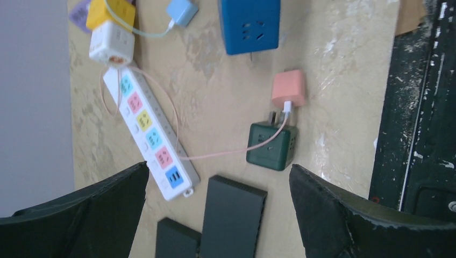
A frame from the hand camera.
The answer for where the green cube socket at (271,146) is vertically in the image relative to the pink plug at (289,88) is down.
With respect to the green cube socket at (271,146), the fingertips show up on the left side of the frame.
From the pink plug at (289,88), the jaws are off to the left as seen in the photo.
